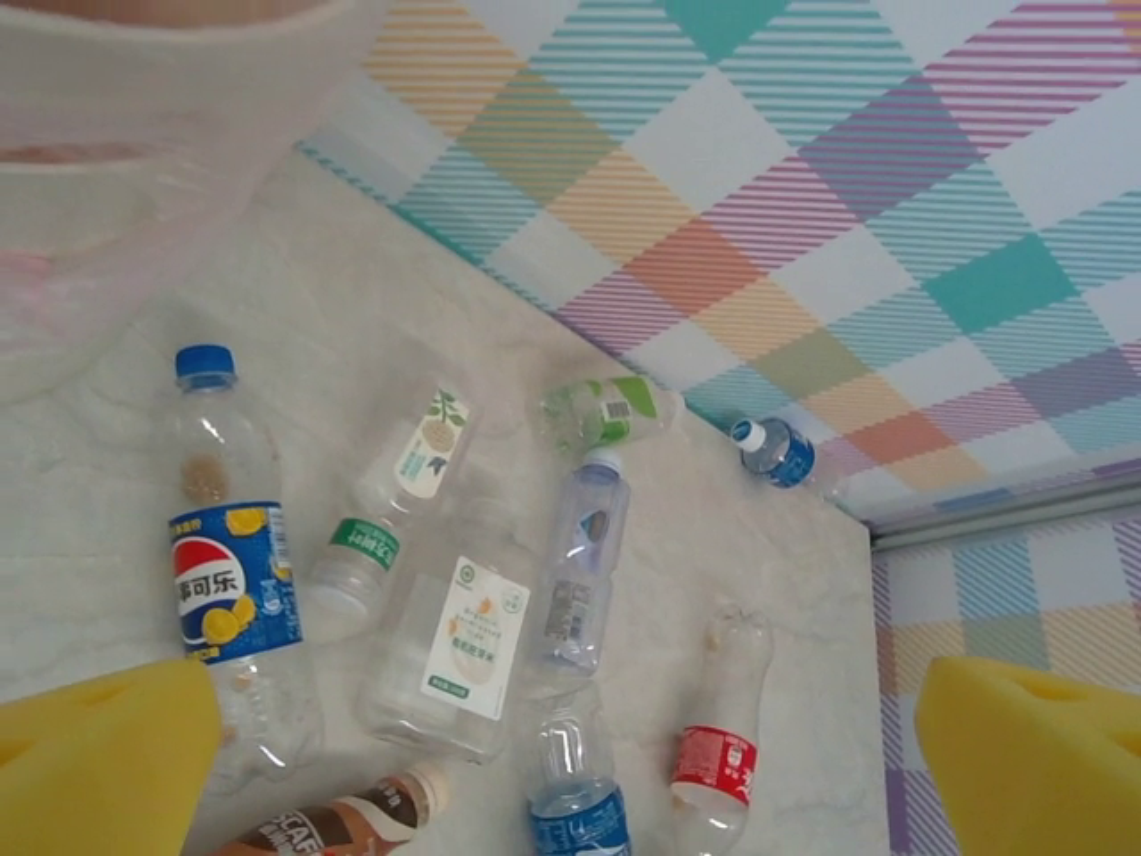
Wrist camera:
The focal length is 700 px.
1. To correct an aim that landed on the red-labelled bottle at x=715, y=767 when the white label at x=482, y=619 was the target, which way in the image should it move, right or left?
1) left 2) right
1
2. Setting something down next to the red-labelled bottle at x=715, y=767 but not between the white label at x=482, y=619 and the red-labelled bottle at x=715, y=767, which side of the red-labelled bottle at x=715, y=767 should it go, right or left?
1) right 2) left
1
